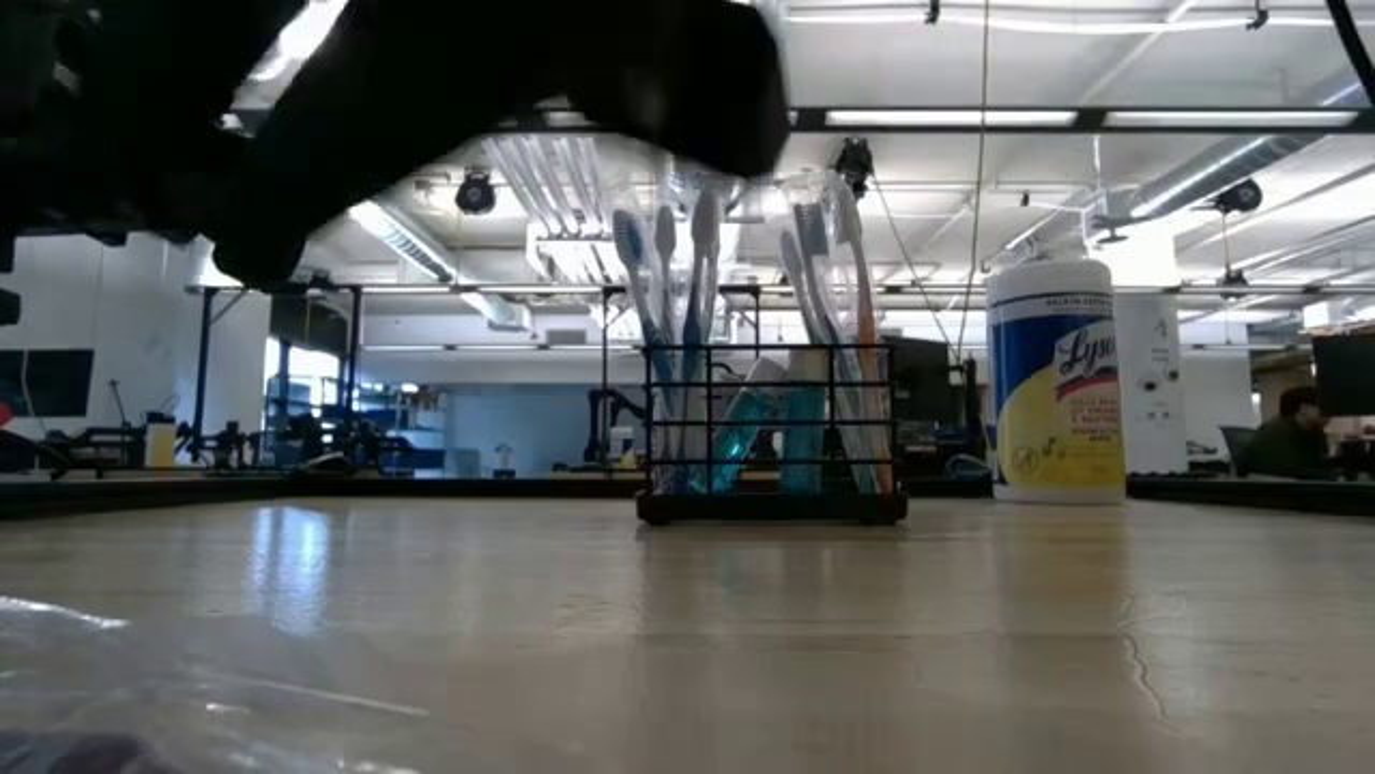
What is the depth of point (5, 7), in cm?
38.8
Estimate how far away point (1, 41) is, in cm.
38.6
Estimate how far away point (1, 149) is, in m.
0.378
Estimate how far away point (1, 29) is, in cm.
38.7
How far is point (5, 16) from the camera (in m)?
0.388
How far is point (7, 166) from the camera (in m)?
0.375
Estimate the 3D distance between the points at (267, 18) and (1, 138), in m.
0.452
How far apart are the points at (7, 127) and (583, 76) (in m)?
0.342
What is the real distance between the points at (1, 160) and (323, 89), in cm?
42.0
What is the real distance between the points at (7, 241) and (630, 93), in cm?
44.6
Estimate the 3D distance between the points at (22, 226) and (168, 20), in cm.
45.3
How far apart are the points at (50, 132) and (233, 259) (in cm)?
13.8
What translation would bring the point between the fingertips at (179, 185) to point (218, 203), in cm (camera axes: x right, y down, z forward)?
0.0, 0.0, 0.8
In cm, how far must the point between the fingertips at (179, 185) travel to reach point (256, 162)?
1.1
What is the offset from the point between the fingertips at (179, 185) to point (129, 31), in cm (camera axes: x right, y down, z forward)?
0.3, -1.5, -1.2
